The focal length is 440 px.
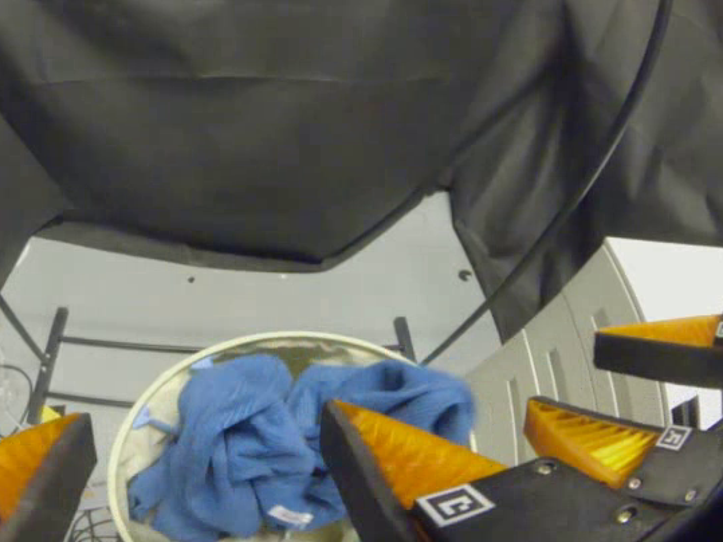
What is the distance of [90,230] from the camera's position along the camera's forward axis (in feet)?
2.988

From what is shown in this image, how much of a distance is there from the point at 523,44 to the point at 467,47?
0.243m

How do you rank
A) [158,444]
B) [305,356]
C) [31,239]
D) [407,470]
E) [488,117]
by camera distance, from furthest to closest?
[488,117]
[31,239]
[305,356]
[158,444]
[407,470]

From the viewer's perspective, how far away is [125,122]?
72.4 cm

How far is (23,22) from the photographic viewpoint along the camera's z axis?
48.3cm

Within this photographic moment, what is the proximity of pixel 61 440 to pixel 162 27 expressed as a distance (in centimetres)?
80.1

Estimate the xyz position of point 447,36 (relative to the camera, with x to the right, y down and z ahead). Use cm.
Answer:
(24.3, -55.9, 82.7)

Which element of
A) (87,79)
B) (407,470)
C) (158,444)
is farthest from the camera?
(87,79)

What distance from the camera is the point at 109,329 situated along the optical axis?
32.64 inches

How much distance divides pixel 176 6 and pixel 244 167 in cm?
42.1

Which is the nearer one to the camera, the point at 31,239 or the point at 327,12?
the point at 327,12

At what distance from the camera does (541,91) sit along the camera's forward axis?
3.576 ft

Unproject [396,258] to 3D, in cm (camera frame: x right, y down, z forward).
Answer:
(10.1, -3.8, 123.0)

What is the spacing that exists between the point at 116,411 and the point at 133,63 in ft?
2.647

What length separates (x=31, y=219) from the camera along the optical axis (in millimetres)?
789

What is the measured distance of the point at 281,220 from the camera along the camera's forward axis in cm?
102.6

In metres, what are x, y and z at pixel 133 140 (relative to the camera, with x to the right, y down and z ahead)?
(-0.465, -0.310, 0.759)

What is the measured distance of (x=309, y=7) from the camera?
0.667 m

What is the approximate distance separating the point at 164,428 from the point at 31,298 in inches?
25.77

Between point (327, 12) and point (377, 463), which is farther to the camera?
point (327, 12)

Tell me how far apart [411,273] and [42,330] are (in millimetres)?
961

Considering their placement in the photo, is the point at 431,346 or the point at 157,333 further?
the point at 431,346

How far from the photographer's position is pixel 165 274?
96.3 centimetres
